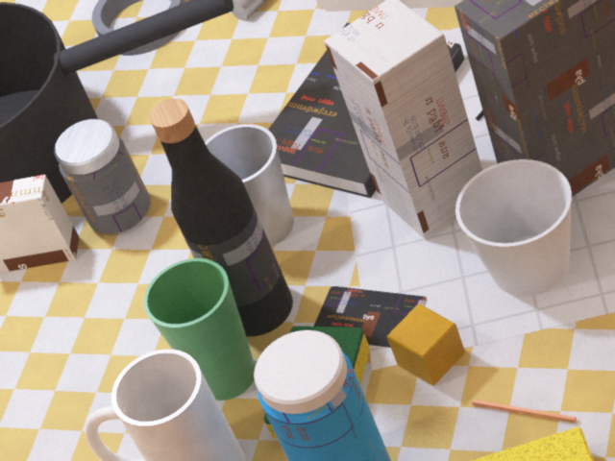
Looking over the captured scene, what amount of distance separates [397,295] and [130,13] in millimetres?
514

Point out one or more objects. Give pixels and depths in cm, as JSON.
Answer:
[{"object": "cup", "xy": [517, 216], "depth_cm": 136.5}]

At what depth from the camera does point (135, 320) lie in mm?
1439

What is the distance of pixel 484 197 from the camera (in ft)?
4.414

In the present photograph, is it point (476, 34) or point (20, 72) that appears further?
point (20, 72)

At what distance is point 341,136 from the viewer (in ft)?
4.898

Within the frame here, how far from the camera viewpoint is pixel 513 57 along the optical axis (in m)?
1.269

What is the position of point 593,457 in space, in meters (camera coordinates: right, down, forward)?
(0.207, 0.164, 1.223)

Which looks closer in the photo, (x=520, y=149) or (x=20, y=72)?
(x=520, y=149)

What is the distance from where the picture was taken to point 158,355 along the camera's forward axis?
4.104ft

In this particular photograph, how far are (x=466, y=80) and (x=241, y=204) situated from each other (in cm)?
32.0

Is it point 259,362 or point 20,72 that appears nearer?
point 259,362

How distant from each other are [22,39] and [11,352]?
1.113ft

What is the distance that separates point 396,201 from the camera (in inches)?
55.70

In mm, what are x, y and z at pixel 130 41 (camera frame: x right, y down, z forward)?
(-157, -167, 1500)

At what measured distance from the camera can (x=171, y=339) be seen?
129.1cm

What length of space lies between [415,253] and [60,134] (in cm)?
35.4

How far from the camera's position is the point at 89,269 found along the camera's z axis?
149.5cm
